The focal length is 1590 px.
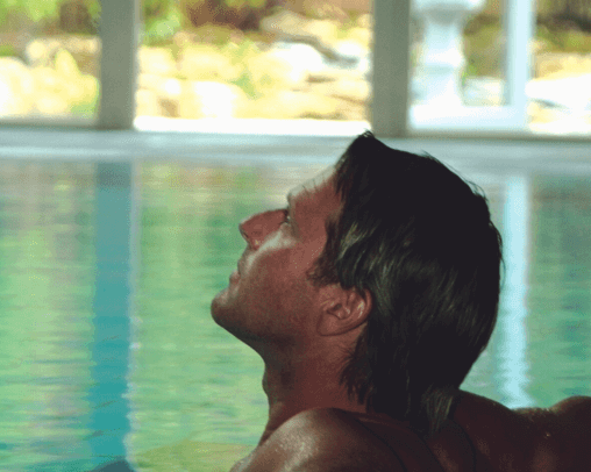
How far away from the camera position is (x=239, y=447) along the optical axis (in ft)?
8.04

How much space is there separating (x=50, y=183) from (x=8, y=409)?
567 cm

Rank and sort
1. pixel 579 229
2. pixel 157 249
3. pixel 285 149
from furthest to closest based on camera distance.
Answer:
pixel 285 149
pixel 579 229
pixel 157 249

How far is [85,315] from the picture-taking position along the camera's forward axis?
3.85 meters

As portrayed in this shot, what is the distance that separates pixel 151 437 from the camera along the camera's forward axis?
2.56 meters

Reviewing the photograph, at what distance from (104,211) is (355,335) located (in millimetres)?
4954

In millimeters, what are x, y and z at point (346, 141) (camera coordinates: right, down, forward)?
(413, -773, 12944)

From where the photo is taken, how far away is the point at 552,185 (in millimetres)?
8871

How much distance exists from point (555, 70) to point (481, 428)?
11.6 m

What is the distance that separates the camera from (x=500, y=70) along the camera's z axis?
43.7 feet

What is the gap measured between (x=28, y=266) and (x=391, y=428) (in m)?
3.07

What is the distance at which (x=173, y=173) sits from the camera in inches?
366

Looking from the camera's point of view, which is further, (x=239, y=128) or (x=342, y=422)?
(x=239, y=128)

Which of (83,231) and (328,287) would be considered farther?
(83,231)

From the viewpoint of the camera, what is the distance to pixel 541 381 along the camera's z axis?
313 centimetres

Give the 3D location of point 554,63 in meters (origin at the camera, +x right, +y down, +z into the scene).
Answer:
(2.16, -1.44, 13.26)

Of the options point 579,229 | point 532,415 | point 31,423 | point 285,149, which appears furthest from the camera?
point 285,149

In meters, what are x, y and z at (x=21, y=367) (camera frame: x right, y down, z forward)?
(-0.54, 0.26, 3.13)

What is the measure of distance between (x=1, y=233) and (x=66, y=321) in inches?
80.1

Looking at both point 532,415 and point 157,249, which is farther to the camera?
point 157,249

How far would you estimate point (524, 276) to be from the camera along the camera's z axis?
190 inches

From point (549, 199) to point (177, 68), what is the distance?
21.3 ft

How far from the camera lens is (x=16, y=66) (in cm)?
1376
